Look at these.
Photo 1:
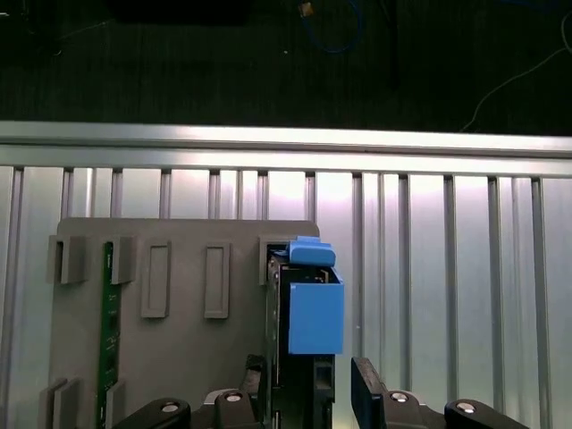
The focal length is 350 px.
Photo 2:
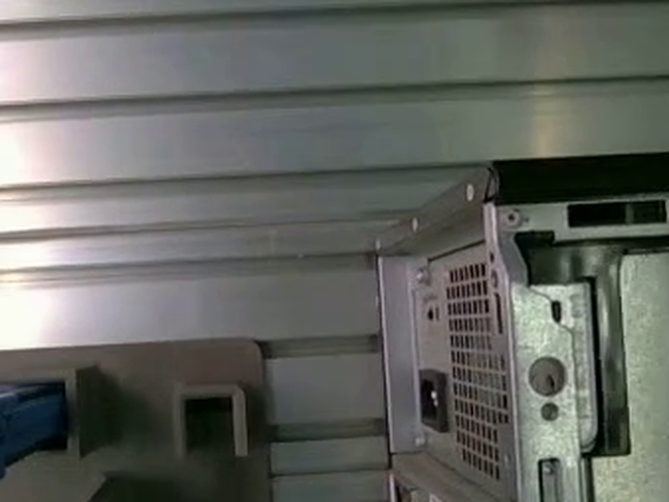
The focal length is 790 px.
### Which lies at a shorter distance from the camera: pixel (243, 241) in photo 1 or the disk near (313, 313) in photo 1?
The disk near (313, 313) in photo 1 is nearer.

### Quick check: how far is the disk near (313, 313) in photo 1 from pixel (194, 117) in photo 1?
~1103 millimetres

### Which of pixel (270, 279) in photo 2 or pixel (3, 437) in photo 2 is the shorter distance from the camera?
Pixel (3, 437) in photo 2 is nearer.

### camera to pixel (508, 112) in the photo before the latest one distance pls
The depth is 1164 millimetres.

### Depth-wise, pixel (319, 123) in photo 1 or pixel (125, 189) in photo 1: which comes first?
Going with pixel (125, 189) in photo 1.

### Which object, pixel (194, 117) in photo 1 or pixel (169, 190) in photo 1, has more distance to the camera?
I'd go with pixel (194, 117) in photo 1.

